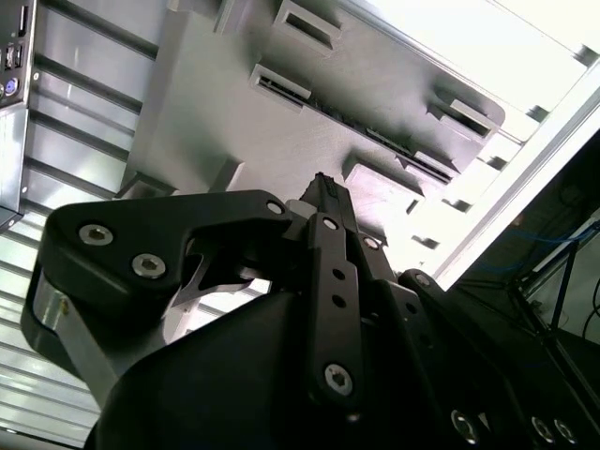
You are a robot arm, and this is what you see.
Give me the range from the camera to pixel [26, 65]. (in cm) Estimated at 23.0 centimeters.
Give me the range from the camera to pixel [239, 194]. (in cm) Estimated at 11.6 centimeters.
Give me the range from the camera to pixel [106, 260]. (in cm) Estimated at 7.2 centimeters.
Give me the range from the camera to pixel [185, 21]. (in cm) Estimated at 22.0 centimeters.
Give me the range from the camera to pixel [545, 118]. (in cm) Estimated at 24.8 centimeters.
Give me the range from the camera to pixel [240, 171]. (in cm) Estimated at 26.8 centimeters.
